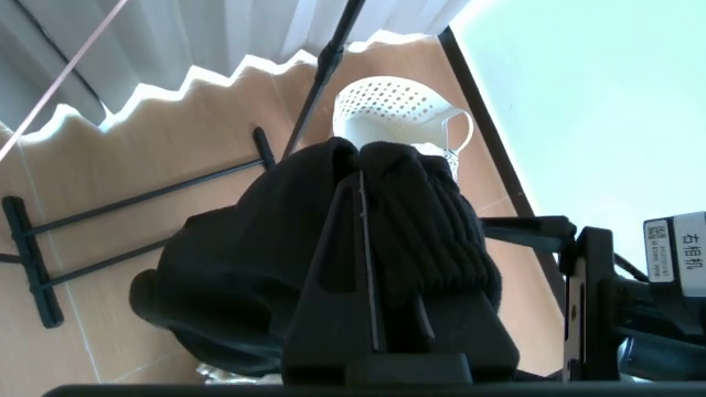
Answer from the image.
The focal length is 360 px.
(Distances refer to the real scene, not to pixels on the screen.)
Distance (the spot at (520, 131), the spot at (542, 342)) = 90 centimeters.
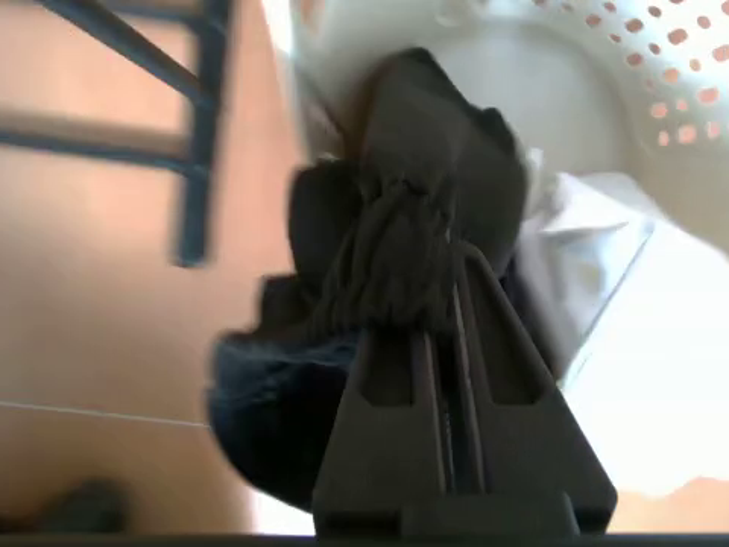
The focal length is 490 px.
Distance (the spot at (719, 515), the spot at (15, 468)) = 96 centimeters.
